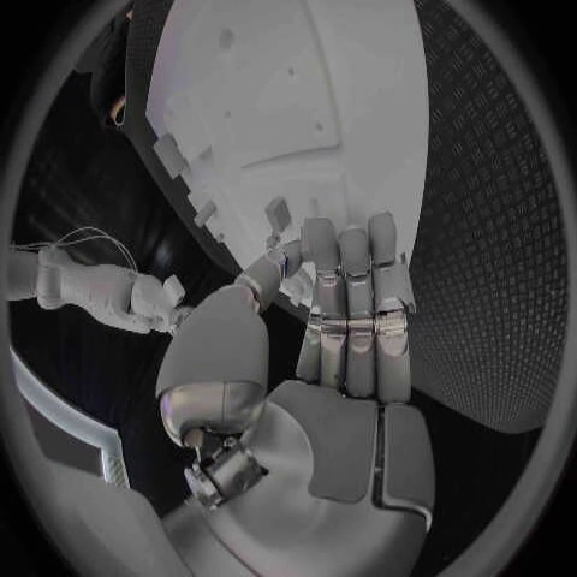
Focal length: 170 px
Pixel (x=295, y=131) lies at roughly 8.6 cm from the camera.
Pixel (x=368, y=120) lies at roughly 6.3 cm from the camera.
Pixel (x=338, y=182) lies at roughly 9.7 cm from the camera.
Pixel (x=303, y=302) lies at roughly 30.8 cm from the camera.
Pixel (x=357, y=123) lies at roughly 6.8 cm from the camera.
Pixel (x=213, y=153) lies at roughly 15.4 cm from the camera.
